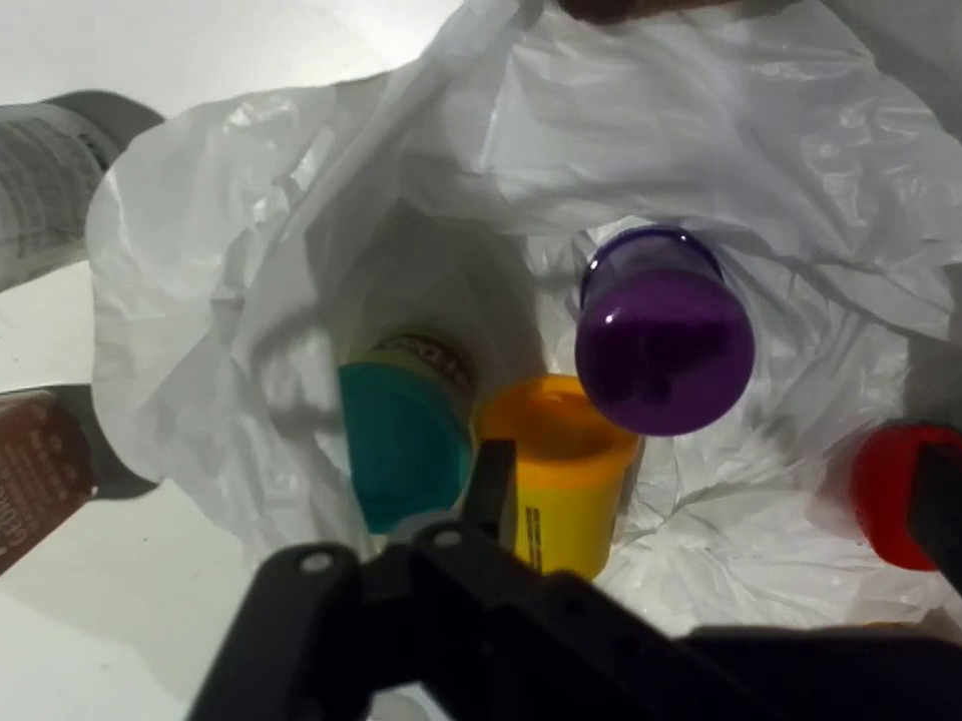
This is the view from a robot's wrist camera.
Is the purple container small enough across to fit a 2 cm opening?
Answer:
no
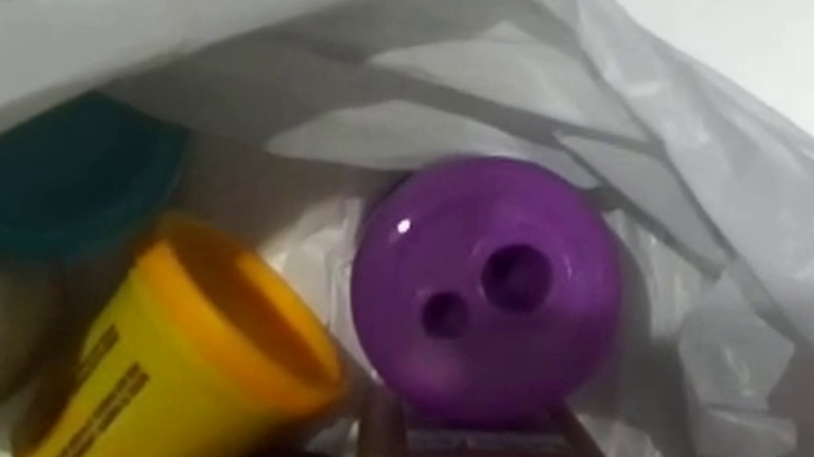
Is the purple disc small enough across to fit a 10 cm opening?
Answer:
yes
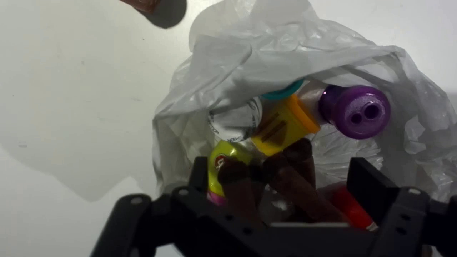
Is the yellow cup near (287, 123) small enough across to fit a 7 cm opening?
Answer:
yes
